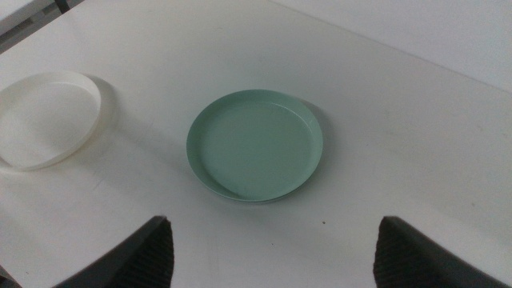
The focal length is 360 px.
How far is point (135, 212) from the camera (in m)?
0.46
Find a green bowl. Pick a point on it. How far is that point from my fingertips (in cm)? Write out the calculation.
Where the fingertips would meet: at (273, 243), depth ~ 11.9 cm
Green bowl: at (254, 140), depth ~ 51.2 cm
Forward = object depth - fingertip depth = 51.2 - 11.9 = 39.3 cm
Right of the fingertips ~ -0.1 cm
Down from the fingertips ~ -4.0 cm
Distance = sqrt(forward**2 + right**2 + down**2) = sqrt(39.3**2 + (-0.1)**2 + (-4.0)**2) = 39.5 cm
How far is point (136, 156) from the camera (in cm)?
51.2
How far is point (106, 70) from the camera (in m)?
0.63
